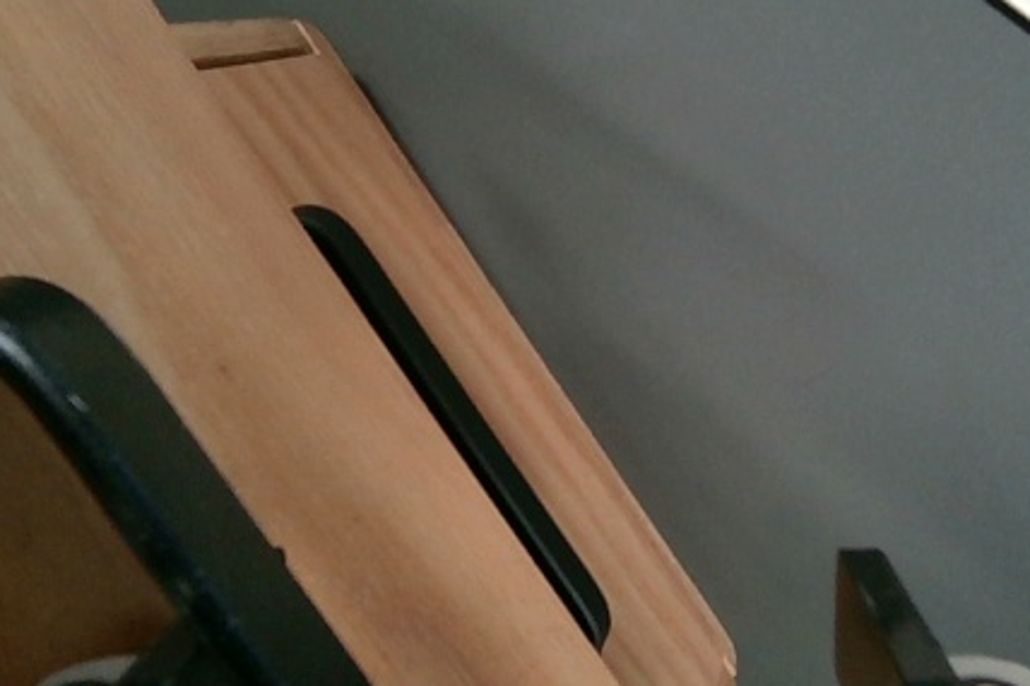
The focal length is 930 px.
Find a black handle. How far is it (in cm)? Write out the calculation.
Location: (540, 530)
Endpoints: (316, 208), (607, 632)
Size in the image = sqrt((607 - 316)^2 + (632 - 208)^2) = 514 px
Physical size ≈ 15.5 cm
Depth = focal length * physical size / size in the image = 930 * 15.5 / 514 = 28.0 cm
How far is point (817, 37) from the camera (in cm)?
34.2
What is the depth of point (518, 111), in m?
0.379
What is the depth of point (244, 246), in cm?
20.6
